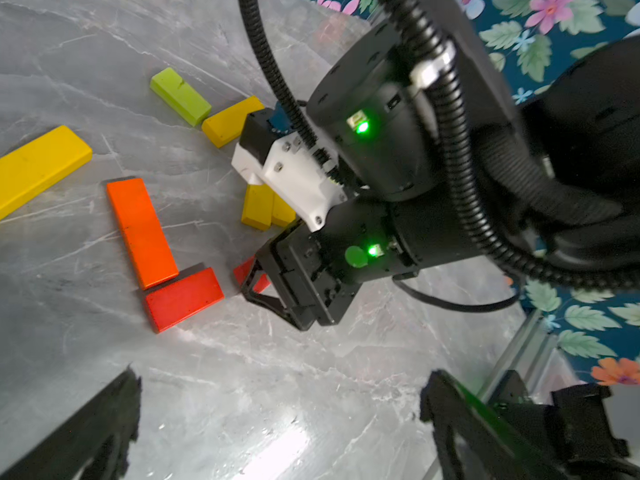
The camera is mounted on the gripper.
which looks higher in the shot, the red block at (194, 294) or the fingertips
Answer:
the red block at (194, 294)
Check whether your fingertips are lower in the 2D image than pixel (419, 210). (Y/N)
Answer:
Y
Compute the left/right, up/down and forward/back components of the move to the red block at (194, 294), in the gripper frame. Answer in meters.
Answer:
0.081 m left; 0.078 m down; 0.133 m forward
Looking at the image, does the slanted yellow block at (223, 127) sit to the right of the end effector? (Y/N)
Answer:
N
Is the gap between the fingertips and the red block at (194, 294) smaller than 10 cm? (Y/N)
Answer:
N
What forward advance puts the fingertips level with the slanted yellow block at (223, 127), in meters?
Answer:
approximately 0.283 m
